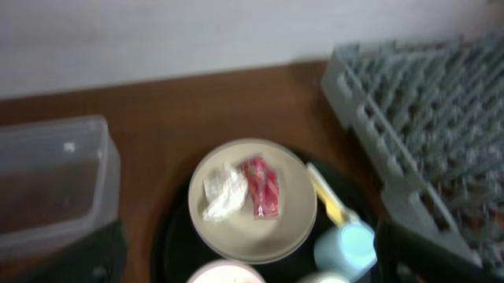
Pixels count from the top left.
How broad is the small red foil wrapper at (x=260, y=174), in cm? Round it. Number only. 5
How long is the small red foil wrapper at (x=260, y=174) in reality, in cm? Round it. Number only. 11
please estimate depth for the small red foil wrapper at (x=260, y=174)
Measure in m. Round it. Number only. 0.45
